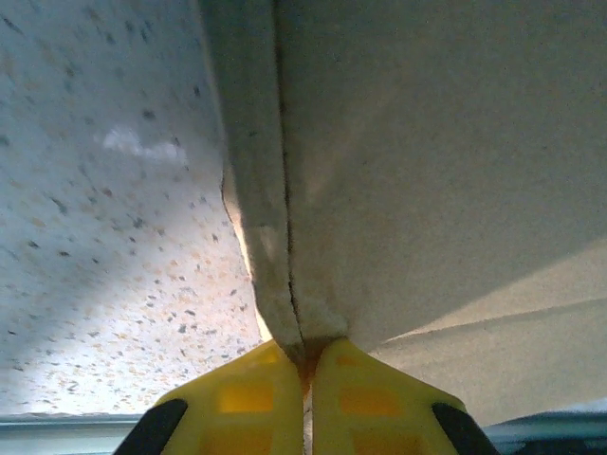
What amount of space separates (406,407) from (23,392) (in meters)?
0.165

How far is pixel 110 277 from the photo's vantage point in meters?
0.123

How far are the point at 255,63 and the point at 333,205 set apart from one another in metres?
0.048

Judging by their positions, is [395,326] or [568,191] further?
[395,326]

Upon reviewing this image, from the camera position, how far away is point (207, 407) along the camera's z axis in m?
0.061

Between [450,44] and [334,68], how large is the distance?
32mm

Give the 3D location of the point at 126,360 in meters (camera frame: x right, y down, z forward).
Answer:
(-0.073, 0.055, 0.151)

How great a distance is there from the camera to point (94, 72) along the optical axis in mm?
84

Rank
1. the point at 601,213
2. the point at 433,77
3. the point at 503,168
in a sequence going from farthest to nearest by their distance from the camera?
1. the point at 601,213
2. the point at 503,168
3. the point at 433,77

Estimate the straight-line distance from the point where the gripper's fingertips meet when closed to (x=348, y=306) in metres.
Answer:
0.054

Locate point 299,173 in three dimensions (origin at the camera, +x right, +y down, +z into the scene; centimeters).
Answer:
(-0.1, -1.5, 10.7)

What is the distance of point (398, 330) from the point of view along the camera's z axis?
0.164 meters

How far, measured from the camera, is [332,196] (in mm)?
114

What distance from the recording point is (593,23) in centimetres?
10.1

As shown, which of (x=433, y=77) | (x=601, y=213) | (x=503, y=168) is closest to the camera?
(x=433, y=77)

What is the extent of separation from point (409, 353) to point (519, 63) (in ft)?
0.429

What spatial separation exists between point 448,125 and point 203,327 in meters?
0.116

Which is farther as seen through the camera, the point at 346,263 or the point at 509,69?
the point at 346,263

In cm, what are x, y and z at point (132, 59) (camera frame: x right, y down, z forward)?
(-3.9, -3.9, 8.4)

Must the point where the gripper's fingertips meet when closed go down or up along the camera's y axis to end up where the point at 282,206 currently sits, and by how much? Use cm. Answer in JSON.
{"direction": "up", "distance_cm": 4.0}

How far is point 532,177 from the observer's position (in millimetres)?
130

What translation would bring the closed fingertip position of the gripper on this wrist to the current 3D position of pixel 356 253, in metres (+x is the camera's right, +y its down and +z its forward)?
(0.017, -0.025, 0.037)

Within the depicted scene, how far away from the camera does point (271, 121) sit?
9.6cm

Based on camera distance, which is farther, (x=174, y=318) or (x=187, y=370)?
(x=187, y=370)

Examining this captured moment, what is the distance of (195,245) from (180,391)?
0.204 ft

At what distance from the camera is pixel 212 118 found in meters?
0.096

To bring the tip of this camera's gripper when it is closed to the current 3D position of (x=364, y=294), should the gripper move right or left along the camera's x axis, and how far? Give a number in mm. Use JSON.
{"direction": "right", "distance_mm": 22}
